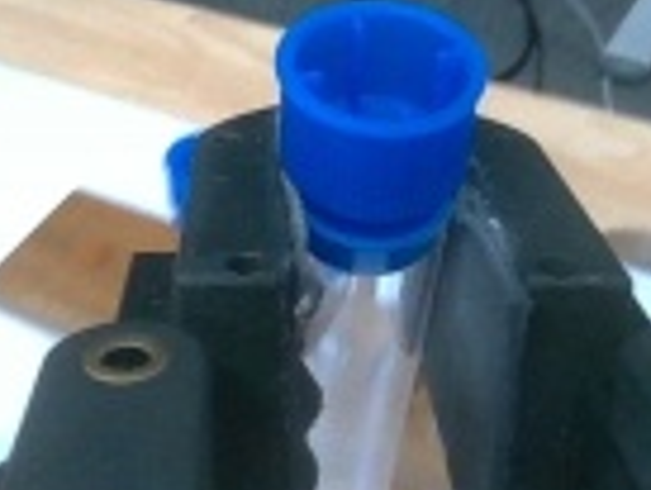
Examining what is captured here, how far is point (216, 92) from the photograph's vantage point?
44.4 cm

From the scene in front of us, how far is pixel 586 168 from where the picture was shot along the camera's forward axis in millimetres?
396

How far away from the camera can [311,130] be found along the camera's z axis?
0.220 feet

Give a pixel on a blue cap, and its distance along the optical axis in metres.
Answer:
(377,130), 0.065 metres

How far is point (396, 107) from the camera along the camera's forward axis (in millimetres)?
73

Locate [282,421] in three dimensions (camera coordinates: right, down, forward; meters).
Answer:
(-0.003, 0.013, 0.080)

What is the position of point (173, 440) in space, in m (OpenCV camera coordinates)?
(-0.009, 0.012, 0.063)

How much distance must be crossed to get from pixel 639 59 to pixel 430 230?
1.411 metres

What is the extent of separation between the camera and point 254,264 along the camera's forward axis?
0.253 feet

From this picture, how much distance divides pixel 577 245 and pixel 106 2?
45.6cm

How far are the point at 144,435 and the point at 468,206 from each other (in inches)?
1.40

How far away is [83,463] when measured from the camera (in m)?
0.060

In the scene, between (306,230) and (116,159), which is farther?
(116,159)

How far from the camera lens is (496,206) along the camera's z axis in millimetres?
84

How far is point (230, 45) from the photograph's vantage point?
468mm

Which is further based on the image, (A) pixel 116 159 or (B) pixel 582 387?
(A) pixel 116 159

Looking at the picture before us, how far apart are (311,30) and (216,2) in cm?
159.0
